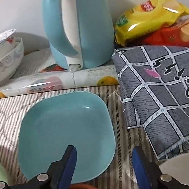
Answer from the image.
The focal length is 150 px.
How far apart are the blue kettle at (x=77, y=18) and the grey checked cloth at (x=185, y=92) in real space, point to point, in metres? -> roughly 0.212 m
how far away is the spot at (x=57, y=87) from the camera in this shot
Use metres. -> roughly 0.277 m
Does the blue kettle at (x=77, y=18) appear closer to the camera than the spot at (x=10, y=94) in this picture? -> yep
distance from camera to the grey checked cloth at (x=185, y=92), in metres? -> roughly 0.194 m
